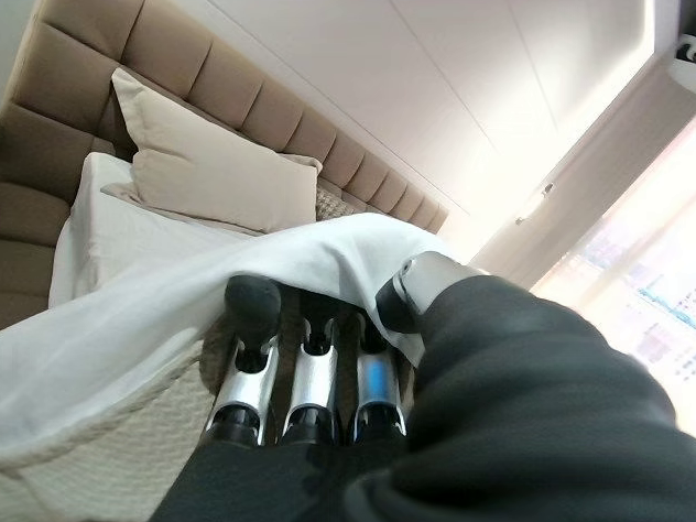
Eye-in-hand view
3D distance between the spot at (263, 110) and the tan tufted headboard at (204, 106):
0.2 meters.
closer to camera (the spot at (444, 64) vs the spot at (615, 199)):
The spot at (444, 64).
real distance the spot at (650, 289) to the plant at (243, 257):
Not found.
